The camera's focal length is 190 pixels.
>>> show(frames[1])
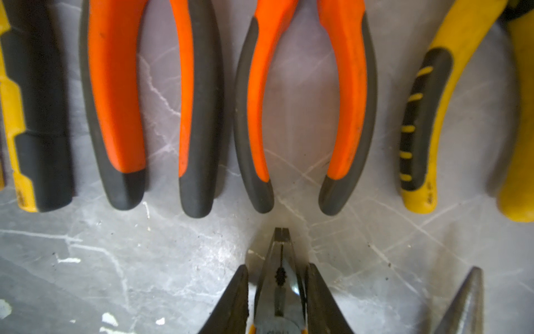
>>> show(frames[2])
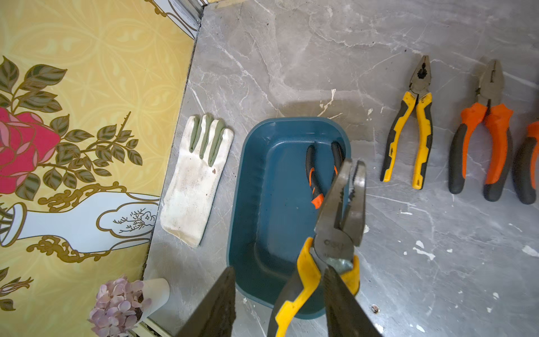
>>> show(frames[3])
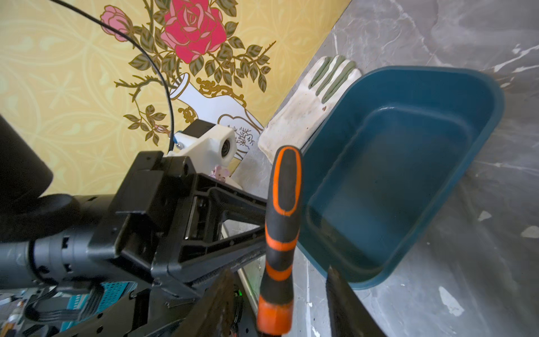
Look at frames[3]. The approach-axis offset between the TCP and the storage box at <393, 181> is one hundred fifty-five millimetres.
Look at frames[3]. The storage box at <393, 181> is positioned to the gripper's right.
